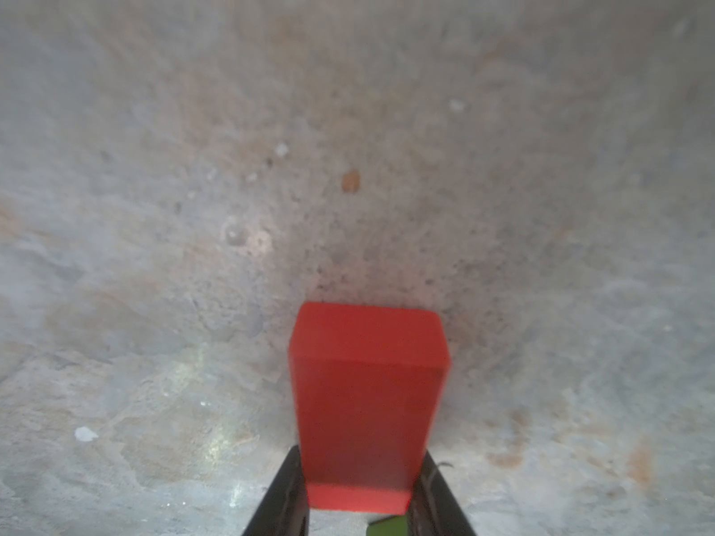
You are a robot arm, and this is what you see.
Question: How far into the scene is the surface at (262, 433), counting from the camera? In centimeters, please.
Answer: 9.3 centimeters

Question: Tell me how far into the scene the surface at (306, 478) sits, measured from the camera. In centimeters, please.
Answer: 7.8 centimeters

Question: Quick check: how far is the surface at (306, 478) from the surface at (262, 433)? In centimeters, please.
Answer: 2.2 centimeters

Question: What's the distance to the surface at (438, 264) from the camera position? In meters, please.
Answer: 0.061 meters

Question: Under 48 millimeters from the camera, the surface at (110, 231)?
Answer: nope

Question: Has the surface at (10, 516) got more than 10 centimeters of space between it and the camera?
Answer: yep

